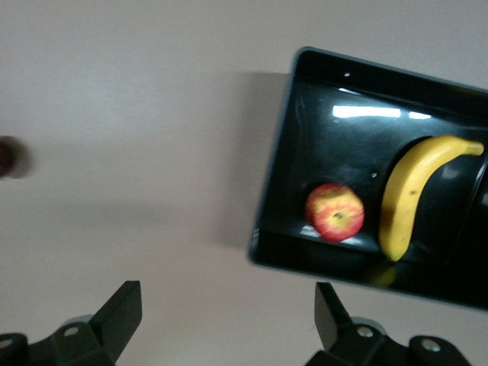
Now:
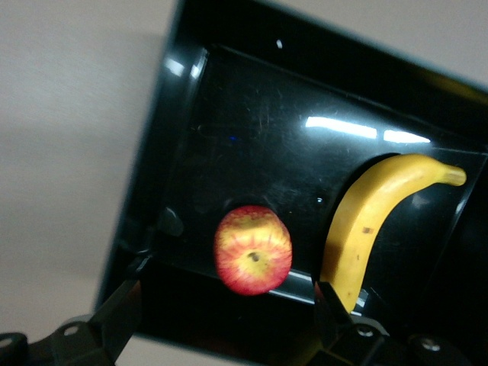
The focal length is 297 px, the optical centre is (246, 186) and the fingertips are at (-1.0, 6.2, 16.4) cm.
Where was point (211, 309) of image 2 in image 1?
[308, 255]
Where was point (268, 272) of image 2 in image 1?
[348, 225]
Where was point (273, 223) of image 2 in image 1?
[348, 192]
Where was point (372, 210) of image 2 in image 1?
[415, 178]
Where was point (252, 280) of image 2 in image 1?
[339, 231]
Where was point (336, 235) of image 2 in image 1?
[390, 198]
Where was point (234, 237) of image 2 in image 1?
[324, 204]
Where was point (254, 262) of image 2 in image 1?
[339, 219]
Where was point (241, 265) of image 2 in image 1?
[330, 222]
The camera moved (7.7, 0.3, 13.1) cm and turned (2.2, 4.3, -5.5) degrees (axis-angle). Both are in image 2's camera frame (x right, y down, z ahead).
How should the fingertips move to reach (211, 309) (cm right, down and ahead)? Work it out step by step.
In image 1: (308, 255)
Lens distortion: small
With the camera's turn undone = (308, 255) rotated by (-2.2, -4.3, 5.5) degrees = (278, 271)
Shift in x = 278 - 211 = 67 px
Pixels from centre = 278 - 246 = 32 px
Depth = (focal length × move right - pixels from centre × move ahead) / shift = (297 × 7.7 - 32 × 13.1) / 67 = (2286.9 - 419.2) / 67 = 1867.7 / 67 = 27.9 cm
Right of the camera = (x - centre x) × depth / focal length = (211 - 246) × 27.9 / 297 = -3.3 cm
Down from the camera = (y - centre y) × depth / focal length = (309 - 186) × 27.9 / 297 = 11.6 cm
From the fingertips = (right, down, depth) - fingertips = (-3.3, 11.6, 27.9) - (-1.0, 6.2, 16.4) = (-2.3, 5.4, 11.5) cm
Would the fingertips close on that exact spot? no
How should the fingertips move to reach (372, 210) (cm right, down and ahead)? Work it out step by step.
In image 1: (415, 178)
Lens distortion: small, but there's too little parallax to triangulate reliably
Depth by eye ≈ 26.4 cm
Right of the camera = (x - centre x) × depth / focal length = (372 - 246) × 26.4 / 297 = 11.2 cm
Down from the camera = (y - centre y) × depth / focal length = (210 - 186) × 26.4 / 297 = 2.1 cm
From the fingertips = (right, down, depth) - fingertips = (11.2, 2.1, 26.4) - (-1.0, 6.2, 16.4) = (12.2, -4.1, 10.0) cm
Would the fingertips close on that exact spot? no
